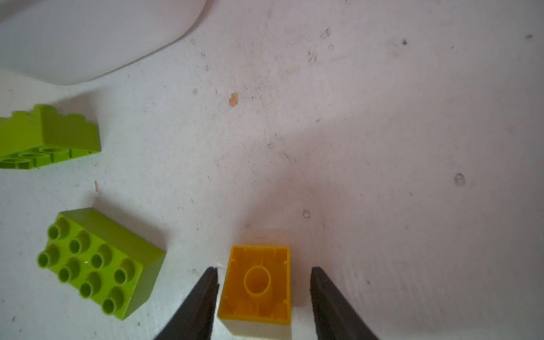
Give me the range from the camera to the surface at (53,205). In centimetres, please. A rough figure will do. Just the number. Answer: 14
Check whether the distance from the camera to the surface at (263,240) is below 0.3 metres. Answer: Yes.
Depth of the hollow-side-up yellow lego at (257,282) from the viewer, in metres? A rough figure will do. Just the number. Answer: 0.09
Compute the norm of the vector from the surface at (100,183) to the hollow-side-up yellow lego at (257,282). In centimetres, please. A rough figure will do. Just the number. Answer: 12
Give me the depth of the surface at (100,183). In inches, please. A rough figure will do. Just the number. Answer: 5
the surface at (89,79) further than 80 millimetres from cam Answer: Yes.
